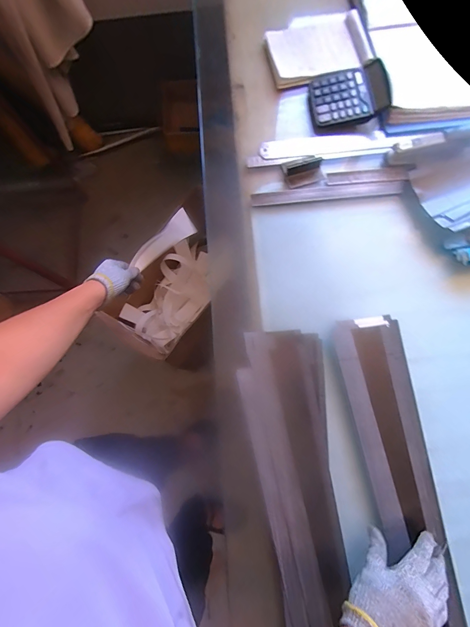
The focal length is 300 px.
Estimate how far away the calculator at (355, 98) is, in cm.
61.1
